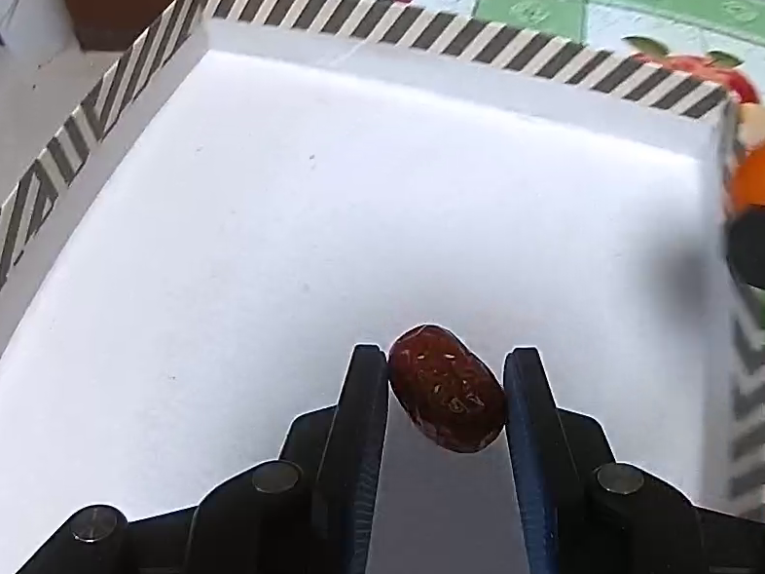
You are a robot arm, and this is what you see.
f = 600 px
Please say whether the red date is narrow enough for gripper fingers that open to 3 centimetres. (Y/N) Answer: Y
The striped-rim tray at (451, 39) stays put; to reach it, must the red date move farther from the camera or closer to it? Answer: farther
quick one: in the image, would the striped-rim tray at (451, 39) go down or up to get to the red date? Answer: down
